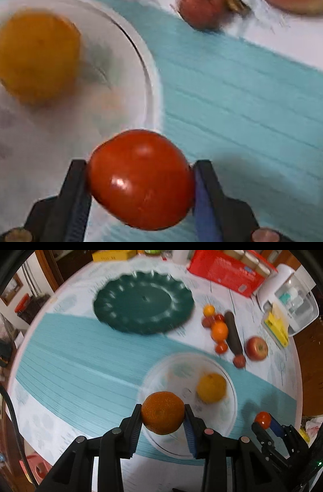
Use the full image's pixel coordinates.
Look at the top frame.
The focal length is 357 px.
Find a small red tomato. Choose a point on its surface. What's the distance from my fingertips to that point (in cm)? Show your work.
Where the fingertips would meet: at (143, 175), depth ≈ 12.9 cm
Small red tomato: at (140, 180), depth ≈ 10.3 cm
Forward = object depth − fingertip depth = 10.3 − 12.9 = -2.6 cm
Right of the fingertips ≈ -0.1 cm
Down from the fingertips ≈ -0.6 cm
Distance = √(forward² + right² + down²) = √((-2.6)² + (-0.1)² + (-0.6)²) = 2.7 cm
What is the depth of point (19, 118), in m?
0.216
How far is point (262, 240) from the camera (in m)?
0.071
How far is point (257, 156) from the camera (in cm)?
18.9
